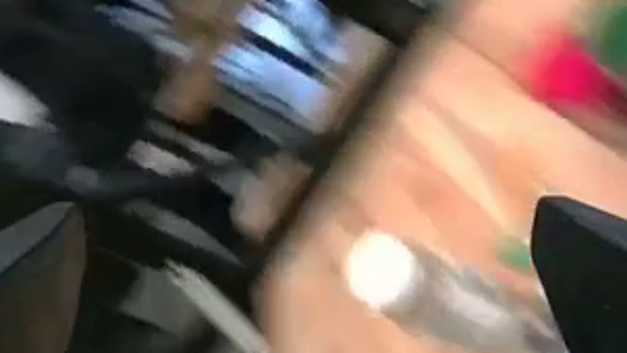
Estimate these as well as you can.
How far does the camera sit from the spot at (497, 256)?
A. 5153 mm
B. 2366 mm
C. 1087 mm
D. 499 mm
D
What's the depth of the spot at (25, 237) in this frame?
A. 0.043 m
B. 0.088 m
B
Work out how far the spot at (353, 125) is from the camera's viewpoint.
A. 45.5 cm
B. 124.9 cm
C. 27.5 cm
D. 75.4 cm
D
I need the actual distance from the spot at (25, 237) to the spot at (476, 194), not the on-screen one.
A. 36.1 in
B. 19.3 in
B
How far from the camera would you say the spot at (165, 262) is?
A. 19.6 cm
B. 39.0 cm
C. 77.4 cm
C
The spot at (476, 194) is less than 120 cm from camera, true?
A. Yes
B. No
A
